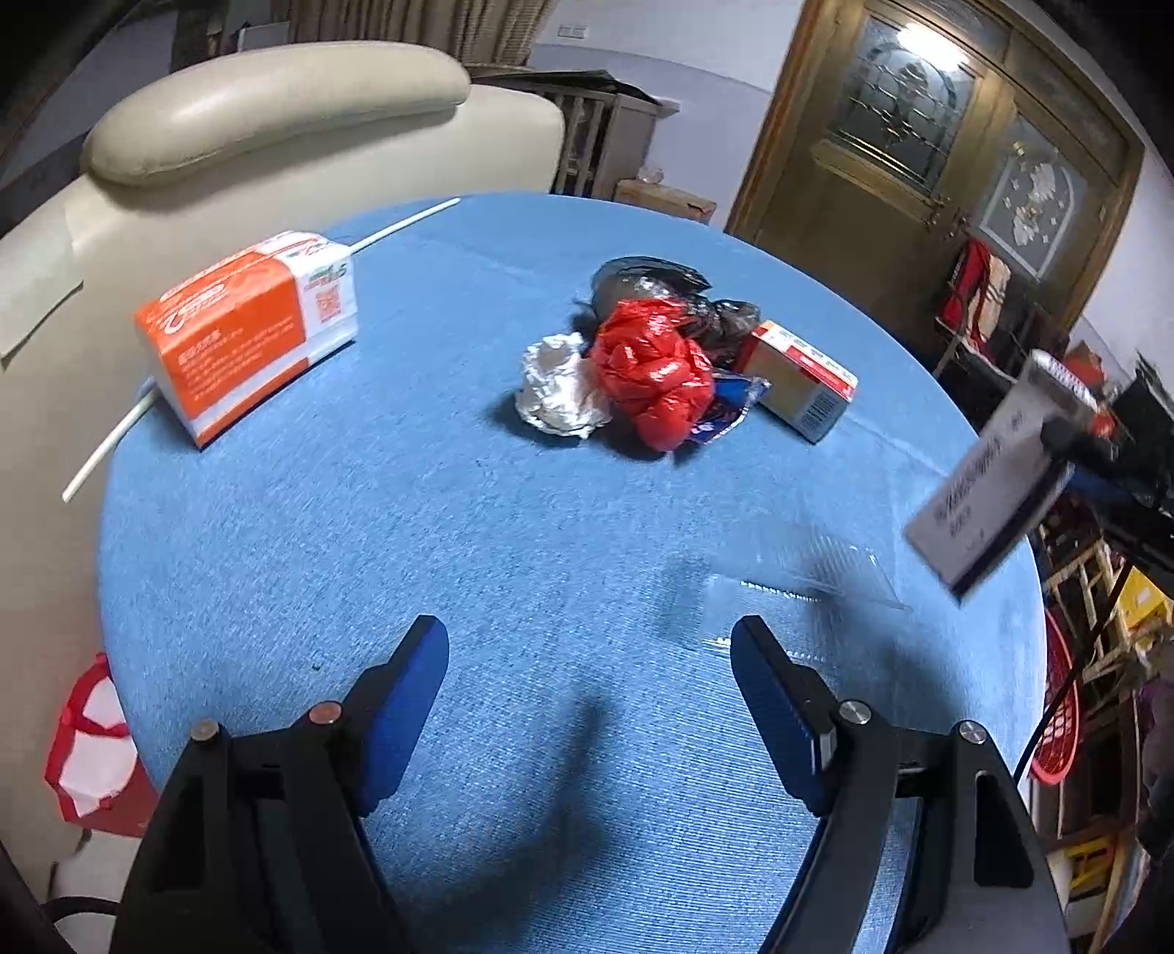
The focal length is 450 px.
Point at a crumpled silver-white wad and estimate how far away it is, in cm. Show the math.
Position in the image: (562, 390)
Opposite edges: (536, 342), (572, 436)
Apparent span = √((572 - 536)² + (436 - 342)²) = 101 px
Actual span ≈ 5.3 cm
Distance = focal length × actual span / apparent span = 450 × 5.3 / 101 = 23.6 cm
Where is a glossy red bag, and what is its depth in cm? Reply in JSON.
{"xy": [654, 371], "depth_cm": 21.5}
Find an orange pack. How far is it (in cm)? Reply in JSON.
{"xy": [246, 335], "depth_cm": 18.4}
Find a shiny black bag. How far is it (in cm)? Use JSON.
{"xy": [646, 276], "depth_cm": 28.9}
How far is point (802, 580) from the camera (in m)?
0.219
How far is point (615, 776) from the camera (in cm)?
14.7
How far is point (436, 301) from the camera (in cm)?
31.7
